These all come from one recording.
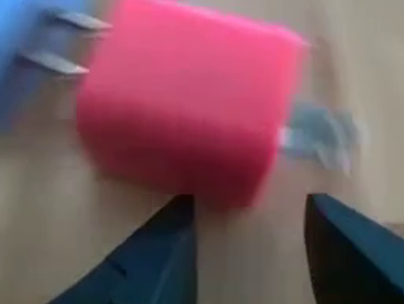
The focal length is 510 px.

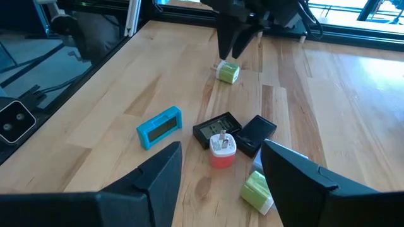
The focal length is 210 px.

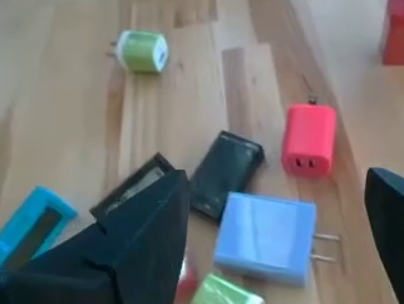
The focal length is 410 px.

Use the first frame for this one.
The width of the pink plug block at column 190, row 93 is 39 millimeters.
